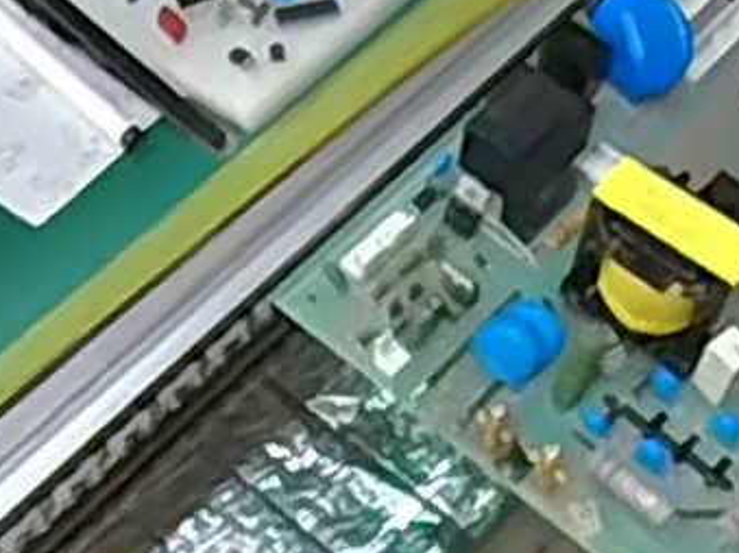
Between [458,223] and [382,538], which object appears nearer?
[458,223]

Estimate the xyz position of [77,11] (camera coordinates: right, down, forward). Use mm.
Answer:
(-88, -79, 454)

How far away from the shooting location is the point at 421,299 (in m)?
0.421

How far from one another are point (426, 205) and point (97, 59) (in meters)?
0.107

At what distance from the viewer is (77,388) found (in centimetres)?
39.8

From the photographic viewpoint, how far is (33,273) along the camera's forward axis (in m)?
0.414

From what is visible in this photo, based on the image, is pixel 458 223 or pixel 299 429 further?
pixel 299 429

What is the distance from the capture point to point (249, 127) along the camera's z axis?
43.9 cm

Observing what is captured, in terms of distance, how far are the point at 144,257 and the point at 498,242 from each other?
0.328 feet

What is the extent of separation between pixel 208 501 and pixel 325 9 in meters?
0.162

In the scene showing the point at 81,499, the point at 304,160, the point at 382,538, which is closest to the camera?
the point at 81,499

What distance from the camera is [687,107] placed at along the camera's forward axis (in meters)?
0.477

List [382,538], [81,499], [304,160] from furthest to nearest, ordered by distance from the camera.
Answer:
[382,538]
[304,160]
[81,499]

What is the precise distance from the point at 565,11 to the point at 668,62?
35mm

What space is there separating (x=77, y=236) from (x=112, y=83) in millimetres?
53

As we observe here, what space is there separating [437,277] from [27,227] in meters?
0.114

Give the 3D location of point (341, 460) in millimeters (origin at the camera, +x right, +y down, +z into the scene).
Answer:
(-10, 60, 508)

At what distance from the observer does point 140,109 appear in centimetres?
44.3

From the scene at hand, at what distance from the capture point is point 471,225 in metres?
0.440

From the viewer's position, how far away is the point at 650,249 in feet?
1.288

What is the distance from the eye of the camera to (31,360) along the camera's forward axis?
0.395 meters

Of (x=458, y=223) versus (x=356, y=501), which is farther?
(x=356, y=501)

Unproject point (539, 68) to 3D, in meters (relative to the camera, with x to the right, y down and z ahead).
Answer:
(0.050, -0.061, 0.455)
